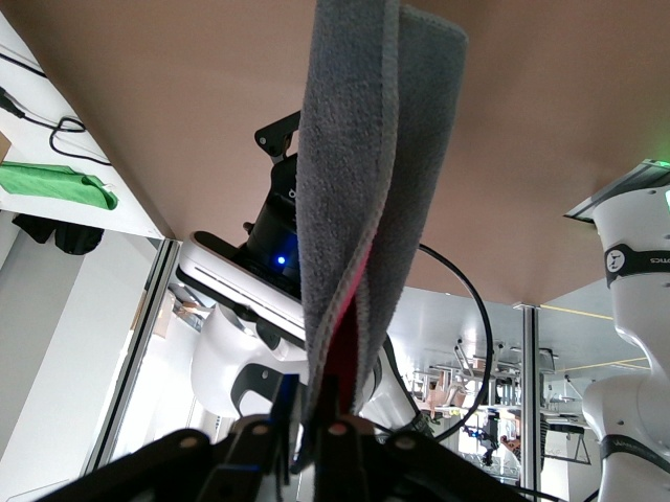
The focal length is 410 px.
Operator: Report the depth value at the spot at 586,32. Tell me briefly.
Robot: Roughly 43.5 centimeters from the viewpoint.
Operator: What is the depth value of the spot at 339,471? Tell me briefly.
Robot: About 9.3 centimeters.
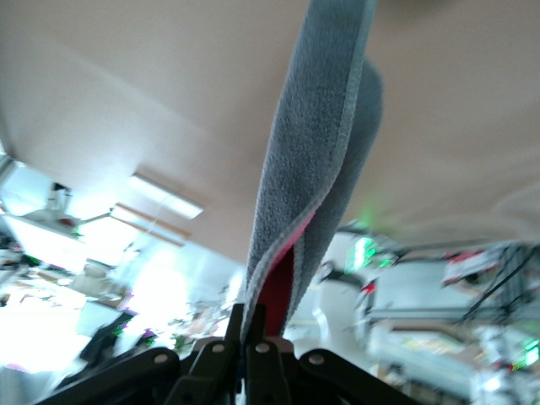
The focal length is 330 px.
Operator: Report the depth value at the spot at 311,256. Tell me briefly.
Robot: Roughly 16.7 centimeters from the viewpoint.
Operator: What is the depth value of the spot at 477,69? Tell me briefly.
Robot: About 42.7 centimeters.
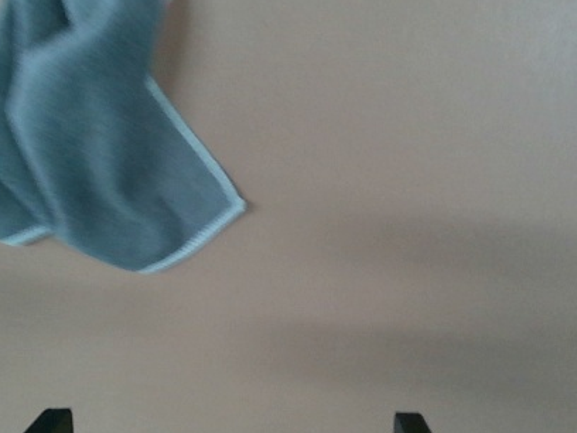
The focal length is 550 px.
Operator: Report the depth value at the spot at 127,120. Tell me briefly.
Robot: Roughly 30.5 centimeters from the viewpoint.
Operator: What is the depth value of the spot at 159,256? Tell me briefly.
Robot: About 34.7 centimeters.
